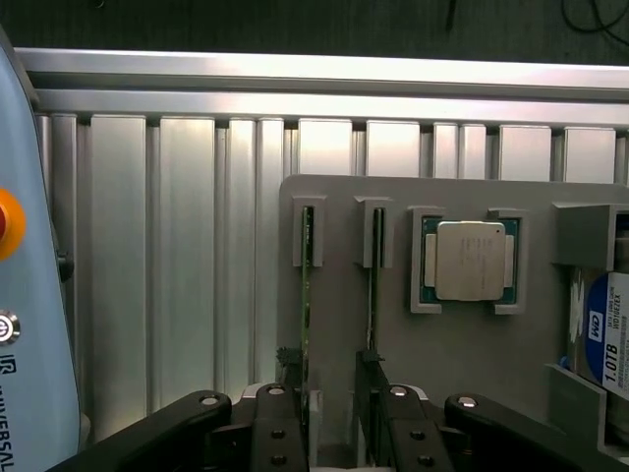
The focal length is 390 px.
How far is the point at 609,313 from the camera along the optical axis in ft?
0.626

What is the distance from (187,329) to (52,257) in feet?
0.263

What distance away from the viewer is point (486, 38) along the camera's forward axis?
1091 mm

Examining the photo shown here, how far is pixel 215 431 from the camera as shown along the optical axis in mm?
94

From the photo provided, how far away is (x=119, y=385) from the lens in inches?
8.93

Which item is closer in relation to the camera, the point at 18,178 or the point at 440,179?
the point at 18,178

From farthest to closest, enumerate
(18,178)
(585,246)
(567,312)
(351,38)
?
(351,38) > (567,312) > (585,246) > (18,178)

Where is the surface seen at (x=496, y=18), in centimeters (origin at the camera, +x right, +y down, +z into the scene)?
(52.3, -63.5, 109.3)

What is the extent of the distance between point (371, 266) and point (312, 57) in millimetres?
126

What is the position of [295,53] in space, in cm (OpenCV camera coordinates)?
(-5.1, -52.0, 107.0)

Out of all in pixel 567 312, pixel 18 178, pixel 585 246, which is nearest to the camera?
pixel 18 178

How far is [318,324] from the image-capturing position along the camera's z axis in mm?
220

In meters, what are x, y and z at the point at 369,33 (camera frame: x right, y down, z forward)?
(0.155, -0.578, 1.076)

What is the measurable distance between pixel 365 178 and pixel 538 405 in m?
0.170

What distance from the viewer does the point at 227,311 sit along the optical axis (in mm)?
228

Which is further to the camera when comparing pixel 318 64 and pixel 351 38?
pixel 351 38

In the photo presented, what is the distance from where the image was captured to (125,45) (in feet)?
3.452

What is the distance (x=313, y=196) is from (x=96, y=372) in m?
0.164

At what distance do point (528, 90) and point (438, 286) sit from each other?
13.2cm

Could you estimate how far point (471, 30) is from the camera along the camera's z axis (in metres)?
1.089

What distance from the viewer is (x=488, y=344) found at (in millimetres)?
225

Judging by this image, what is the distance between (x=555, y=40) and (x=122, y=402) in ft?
4.498
